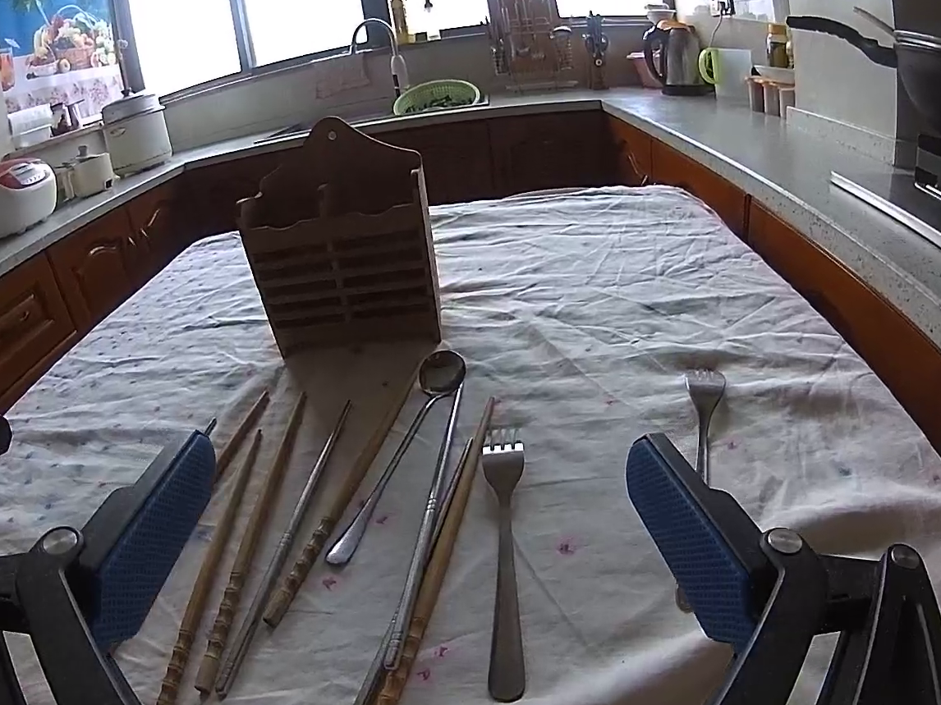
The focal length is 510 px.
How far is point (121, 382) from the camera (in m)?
0.421
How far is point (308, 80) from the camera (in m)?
2.008
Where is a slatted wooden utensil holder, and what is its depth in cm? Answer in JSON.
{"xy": [337, 224], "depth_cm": 37.8}
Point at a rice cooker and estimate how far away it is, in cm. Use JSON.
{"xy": [136, 135], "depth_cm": 164.7}
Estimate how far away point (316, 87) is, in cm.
201.1
